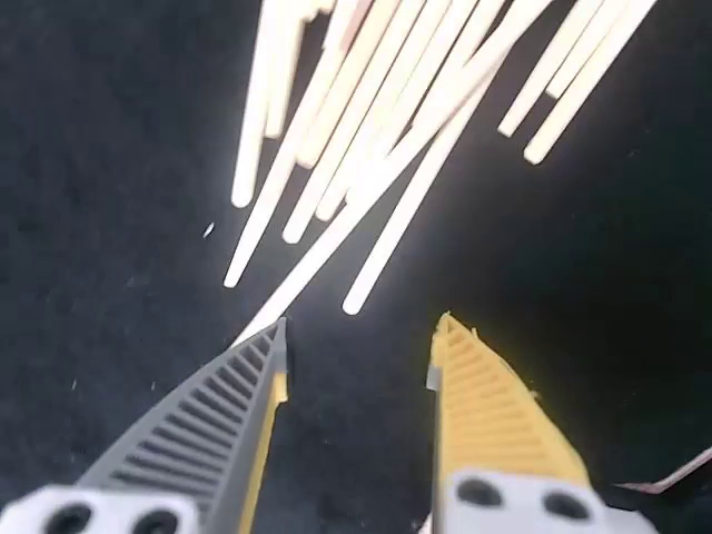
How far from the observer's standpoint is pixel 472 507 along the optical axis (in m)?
0.072

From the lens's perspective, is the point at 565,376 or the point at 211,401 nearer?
the point at 211,401

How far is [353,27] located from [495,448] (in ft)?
0.371

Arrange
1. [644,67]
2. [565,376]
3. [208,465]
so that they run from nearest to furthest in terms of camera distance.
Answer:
[208,465] → [644,67] → [565,376]

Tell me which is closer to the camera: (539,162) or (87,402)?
(539,162)

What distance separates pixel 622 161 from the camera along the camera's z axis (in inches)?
5.71

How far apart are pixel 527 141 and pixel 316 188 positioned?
63 millimetres

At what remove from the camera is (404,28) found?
140 millimetres

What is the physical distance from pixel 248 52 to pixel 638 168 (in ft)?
0.379

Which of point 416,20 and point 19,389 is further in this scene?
point 19,389

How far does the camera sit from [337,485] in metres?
0.182

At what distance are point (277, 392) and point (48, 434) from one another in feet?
0.373

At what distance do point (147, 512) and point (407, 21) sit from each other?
12.9cm

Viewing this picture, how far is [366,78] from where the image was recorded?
5.65 inches

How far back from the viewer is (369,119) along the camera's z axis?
0.146m

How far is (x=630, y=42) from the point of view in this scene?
137 mm

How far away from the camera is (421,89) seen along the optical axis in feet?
0.469

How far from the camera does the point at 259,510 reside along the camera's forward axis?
0.187 m

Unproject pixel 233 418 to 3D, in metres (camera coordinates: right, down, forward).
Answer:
(-0.021, 0.030, 0.097)

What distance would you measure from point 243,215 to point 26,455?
0.402 ft

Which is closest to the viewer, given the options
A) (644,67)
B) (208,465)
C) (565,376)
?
(208,465)

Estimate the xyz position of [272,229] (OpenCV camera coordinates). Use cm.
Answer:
(-2.2, -1.0, 15.8)

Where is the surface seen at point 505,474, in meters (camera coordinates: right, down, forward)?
(0.025, 0.033, 0.079)
